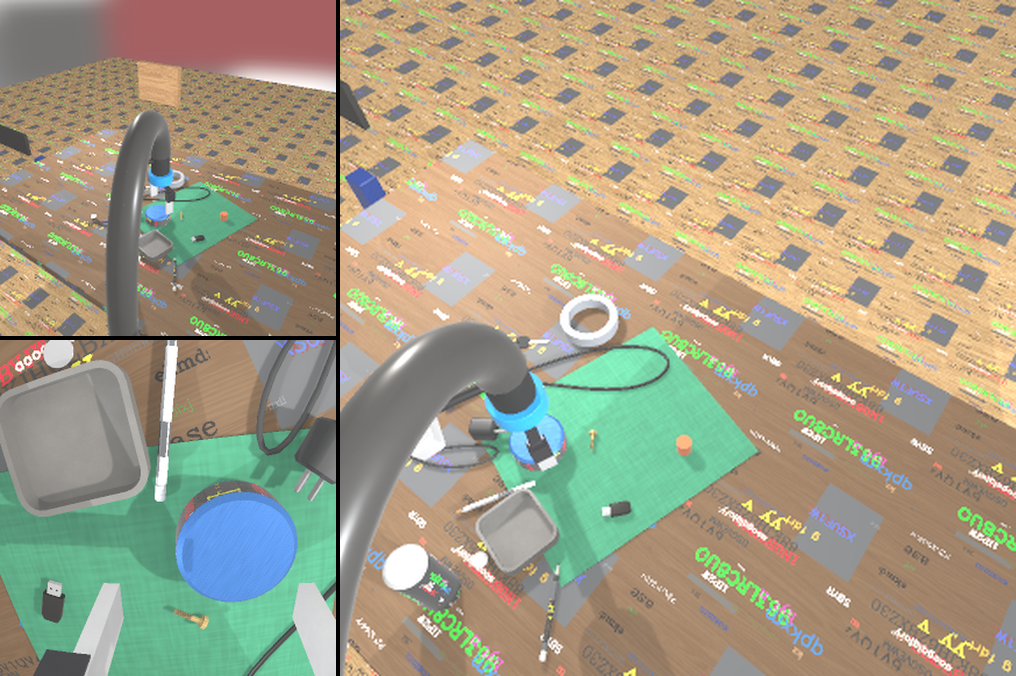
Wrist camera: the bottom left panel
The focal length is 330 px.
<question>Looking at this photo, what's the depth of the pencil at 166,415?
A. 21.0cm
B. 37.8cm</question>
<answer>A</answer>
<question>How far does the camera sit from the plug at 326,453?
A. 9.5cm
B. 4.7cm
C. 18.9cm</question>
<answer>C</answer>
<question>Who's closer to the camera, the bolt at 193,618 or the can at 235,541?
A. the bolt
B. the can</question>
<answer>B</answer>
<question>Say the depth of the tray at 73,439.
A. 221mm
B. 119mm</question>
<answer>A</answer>
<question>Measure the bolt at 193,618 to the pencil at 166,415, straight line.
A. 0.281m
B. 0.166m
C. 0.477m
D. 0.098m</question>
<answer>B</answer>
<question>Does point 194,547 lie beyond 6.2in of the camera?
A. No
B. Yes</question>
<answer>B</answer>
